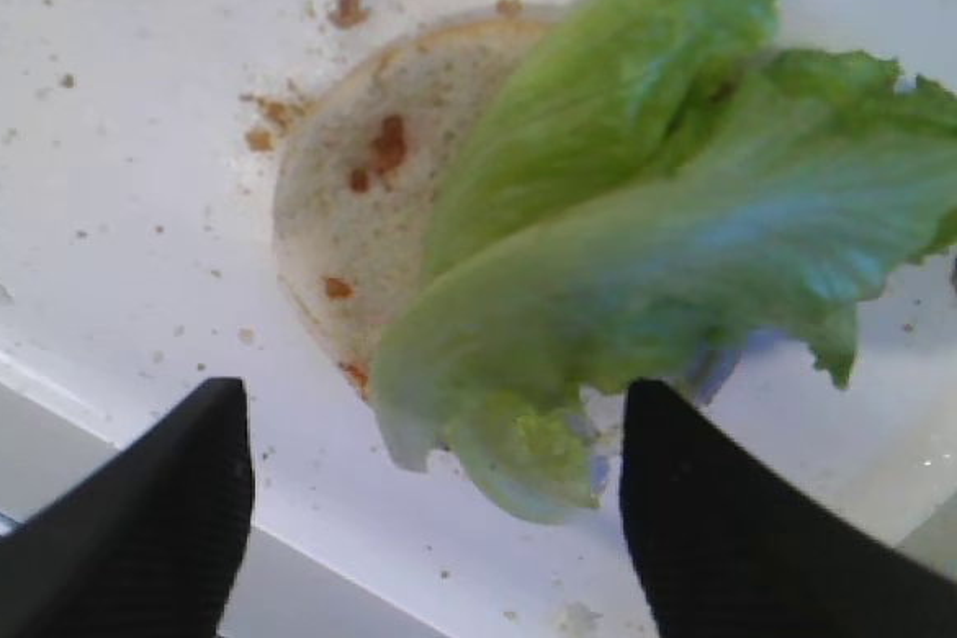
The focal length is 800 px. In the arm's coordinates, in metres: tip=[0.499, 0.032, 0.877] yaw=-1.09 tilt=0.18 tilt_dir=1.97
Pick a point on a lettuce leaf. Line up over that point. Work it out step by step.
Lettuce leaf: at (584, 113)
Spot straight below the gripper: (459, 363)
Gap right in the picture ≈ 0.019 m
Gap up in the picture ≈ 0.047 m
Picture right, in the arm's axes = (cos(yaw), sin(yaw)) = (cos(-1.09), sin(-1.09)) = (0.462, -0.887)
Picture up, in the arm's axes = (-sin(yaw), cos(yaw)) = (0.887, 0.462)
Move = gap right × picture right + gap up × picture up = 0.019 × (0.462, -0.887) + 0.047 × (0.887, 0.462) = (0.050, 0.005) m
Target = tip + move = (0.499, 0.032) + (0.050, 0.005) = (0.549, 0.037) m
Distance to move = √(0.050² + 0.005²) = 0.050 m
Lined up before moving (within 0.02 m)? 0.050 ≥ 0.02, so no
